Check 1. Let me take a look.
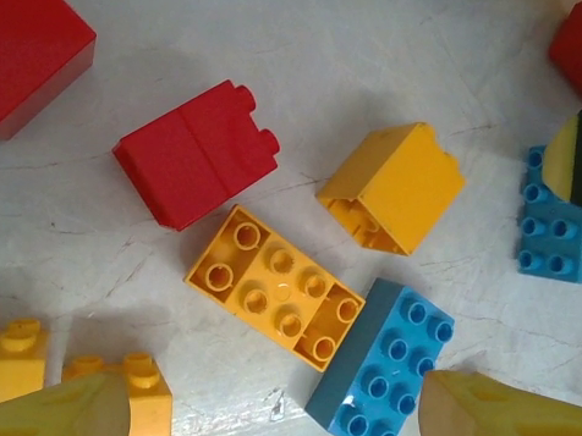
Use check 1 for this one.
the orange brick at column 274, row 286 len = 6.1 cm
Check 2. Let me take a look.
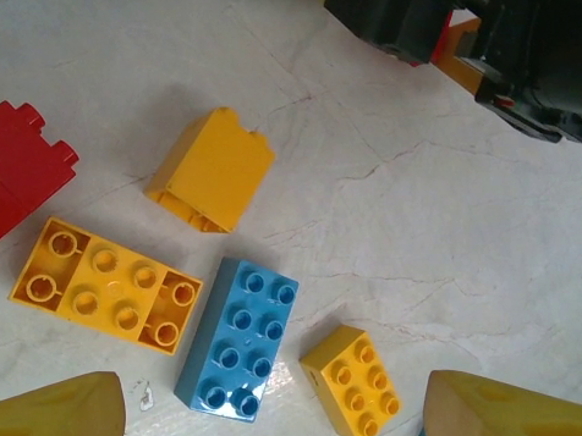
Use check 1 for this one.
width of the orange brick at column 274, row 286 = 3.2 cm
